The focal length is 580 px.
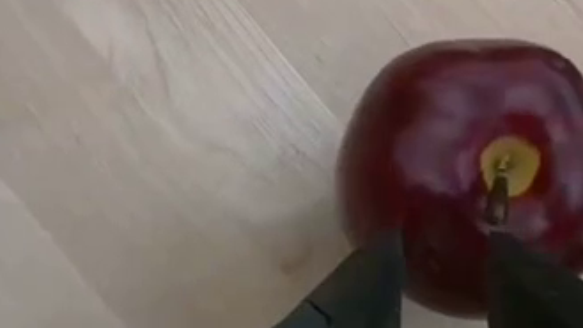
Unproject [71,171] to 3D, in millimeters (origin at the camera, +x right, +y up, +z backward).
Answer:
(-69, -2, -199)

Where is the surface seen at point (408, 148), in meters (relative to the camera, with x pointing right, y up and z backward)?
(0.026, 0.003, -0.123)

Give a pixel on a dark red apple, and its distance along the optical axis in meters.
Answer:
[481,169], 0.118 meters

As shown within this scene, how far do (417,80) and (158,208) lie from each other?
0.342ft

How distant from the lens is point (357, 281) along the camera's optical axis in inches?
3.15

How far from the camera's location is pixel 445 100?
12.2 centimetres

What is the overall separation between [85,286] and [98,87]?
64 mm

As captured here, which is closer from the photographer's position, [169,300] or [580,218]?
[580,218]

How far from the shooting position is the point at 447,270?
0.122 meters

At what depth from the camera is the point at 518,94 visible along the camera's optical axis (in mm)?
119

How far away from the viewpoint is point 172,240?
0.195 metres

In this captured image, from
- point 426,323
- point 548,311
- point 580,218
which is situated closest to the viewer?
point 548,311

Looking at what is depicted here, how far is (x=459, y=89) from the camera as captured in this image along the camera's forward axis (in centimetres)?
12.2

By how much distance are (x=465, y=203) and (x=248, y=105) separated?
3.89 inches

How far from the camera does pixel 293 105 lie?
198 mm

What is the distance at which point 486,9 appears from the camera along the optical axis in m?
0.199

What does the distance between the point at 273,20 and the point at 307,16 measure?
0.038 ft

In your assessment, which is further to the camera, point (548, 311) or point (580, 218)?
point (580, 218)
